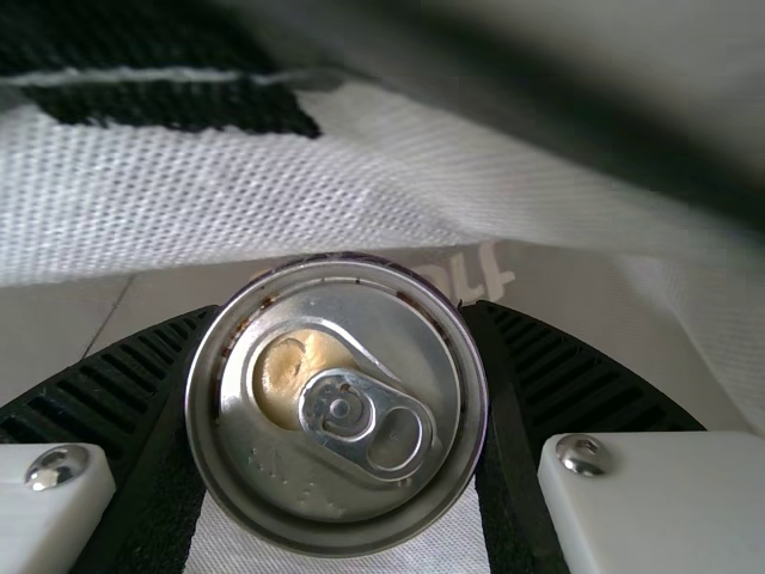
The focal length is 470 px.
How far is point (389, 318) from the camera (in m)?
0.089
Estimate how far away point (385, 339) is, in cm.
8.8
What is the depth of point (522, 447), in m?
0.073
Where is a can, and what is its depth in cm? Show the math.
Position in the image: (336, 391)
Endpoints: (193, 456), (479, 356)
Apparent span = sqrt((479 - 193)^2 + (456 - 356)^2) = 303 px
True span ≈ 5.4 cm
Distance from the camera = focal length * true span / apparent span = 470 * 5.4 / 303 = 8.4 cm
